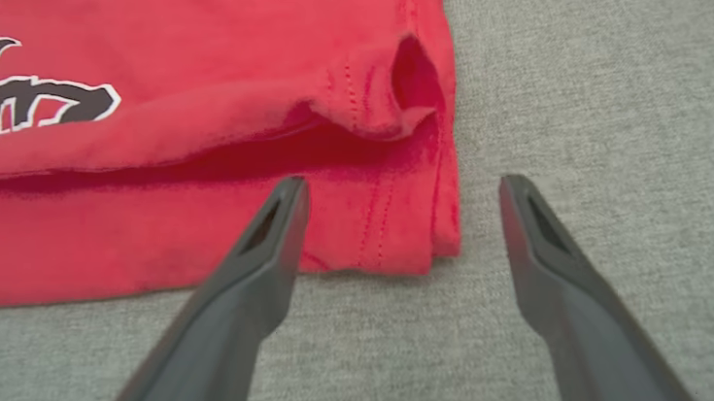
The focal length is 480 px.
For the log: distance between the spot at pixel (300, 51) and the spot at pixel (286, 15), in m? 0.03
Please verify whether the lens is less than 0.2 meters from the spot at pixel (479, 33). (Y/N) Y
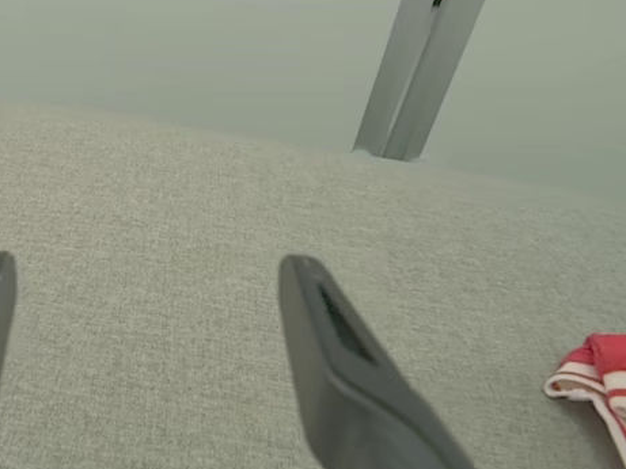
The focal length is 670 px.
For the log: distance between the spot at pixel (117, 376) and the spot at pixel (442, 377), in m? 0.13
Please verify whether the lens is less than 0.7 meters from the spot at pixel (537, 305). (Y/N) Y
